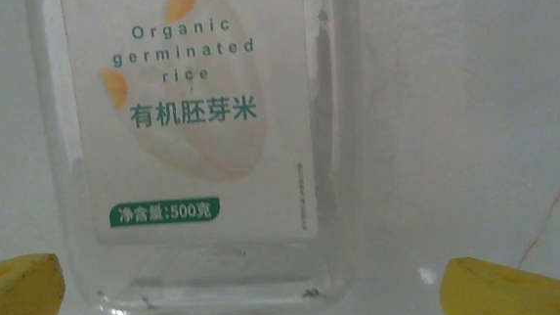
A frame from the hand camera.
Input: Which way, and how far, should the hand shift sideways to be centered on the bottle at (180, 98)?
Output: left 1.8 centimeters
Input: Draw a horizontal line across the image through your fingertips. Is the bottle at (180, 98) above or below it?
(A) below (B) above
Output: (B) above
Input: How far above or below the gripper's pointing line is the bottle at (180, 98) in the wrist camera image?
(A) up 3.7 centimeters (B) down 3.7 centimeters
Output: (A) up 3.7 centimeters
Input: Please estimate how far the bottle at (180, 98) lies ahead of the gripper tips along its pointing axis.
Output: 2.2 centimeters
